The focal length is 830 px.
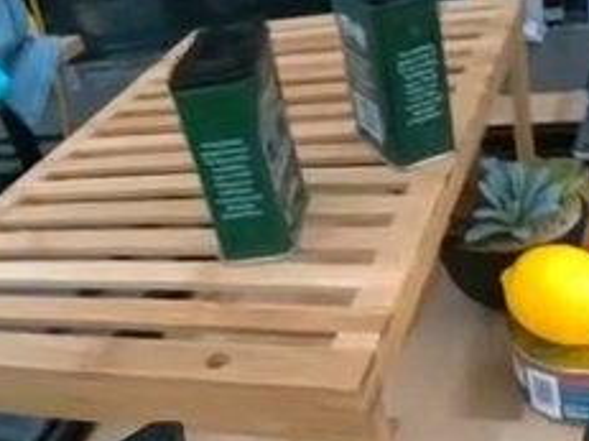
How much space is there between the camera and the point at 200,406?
0.295 m

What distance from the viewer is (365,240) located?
13.64 inches

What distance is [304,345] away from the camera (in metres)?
0.298

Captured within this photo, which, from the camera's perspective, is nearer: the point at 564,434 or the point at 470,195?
the point at 564,434

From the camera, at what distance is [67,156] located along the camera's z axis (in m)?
0.508

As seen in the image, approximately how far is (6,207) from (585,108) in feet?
1.793

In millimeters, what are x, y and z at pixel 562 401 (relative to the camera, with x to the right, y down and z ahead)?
(149, 101, 449)

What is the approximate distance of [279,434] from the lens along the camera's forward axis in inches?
11.37

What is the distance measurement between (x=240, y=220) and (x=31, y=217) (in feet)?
0.513

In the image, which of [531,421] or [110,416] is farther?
[531,421]

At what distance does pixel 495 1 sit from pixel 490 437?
29.7 centimetres

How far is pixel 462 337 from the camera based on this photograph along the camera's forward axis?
549 millimetres

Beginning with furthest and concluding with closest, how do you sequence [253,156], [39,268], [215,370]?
1. [39,268]
2. [253,156]
3. [215,370]

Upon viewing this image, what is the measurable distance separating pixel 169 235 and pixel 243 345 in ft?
0.337

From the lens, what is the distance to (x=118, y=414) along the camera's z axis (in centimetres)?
31.6

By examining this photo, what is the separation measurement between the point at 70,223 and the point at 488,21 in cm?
29.9

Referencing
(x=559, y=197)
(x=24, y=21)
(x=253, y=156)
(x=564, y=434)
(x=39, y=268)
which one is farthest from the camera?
(x=24, y=21)

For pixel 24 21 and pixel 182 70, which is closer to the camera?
pixel 182 70

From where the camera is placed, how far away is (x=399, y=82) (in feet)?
1.227

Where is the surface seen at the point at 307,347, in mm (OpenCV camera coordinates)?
(5, 46, 293)

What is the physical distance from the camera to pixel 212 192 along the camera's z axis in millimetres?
335

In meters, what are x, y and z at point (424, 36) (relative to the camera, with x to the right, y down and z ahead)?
(0.057, -0.078, 0.369)

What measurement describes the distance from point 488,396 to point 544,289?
0.089 meters
